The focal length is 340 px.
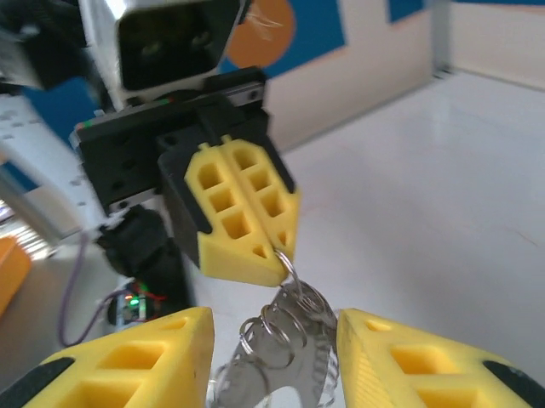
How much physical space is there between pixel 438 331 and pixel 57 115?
2.375 ft

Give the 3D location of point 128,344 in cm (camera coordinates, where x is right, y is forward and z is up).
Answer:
(-3.0, 7.1, -3.0)

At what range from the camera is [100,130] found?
0.134m

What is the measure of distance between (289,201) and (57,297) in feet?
2.034

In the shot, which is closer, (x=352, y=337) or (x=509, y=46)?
(x=352, y=337)

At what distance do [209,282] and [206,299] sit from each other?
0.031 m

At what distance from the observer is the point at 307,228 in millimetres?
533

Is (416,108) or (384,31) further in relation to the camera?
(384,31)

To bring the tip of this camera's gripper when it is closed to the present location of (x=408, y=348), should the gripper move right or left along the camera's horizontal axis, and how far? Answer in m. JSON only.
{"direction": "right", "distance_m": 0.028}

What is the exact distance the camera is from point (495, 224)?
0.427m

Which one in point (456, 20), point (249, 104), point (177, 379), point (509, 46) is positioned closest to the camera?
point (177, 379)

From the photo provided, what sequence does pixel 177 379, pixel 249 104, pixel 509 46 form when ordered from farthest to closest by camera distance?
1. pixel 509 46
2. pixel 249 104
3. pixel 177 379

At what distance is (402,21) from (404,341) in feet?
2.874

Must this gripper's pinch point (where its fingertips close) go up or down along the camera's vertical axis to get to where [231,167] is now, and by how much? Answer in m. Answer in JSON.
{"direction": "up", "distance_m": 0.049}

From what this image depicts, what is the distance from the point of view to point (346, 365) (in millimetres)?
85

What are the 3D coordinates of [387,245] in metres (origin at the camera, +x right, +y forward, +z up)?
(0.161, 0.458, -0.057)

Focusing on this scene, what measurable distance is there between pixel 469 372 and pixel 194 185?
0.353ft

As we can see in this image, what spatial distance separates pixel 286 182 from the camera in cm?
15.0

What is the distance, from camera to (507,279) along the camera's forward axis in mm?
369

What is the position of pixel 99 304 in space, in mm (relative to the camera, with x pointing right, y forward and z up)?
(-279, 540, -164)

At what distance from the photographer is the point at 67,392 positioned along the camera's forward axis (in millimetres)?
55

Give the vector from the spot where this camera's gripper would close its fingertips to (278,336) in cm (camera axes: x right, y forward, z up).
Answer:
(0.1, 2.2, -1.2)

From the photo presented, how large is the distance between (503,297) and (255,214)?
0.348m

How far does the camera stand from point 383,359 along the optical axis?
65 mm

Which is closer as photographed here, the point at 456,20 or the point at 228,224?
the point at 228,224

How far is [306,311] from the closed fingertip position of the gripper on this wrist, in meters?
0.026

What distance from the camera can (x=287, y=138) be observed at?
83.2cm
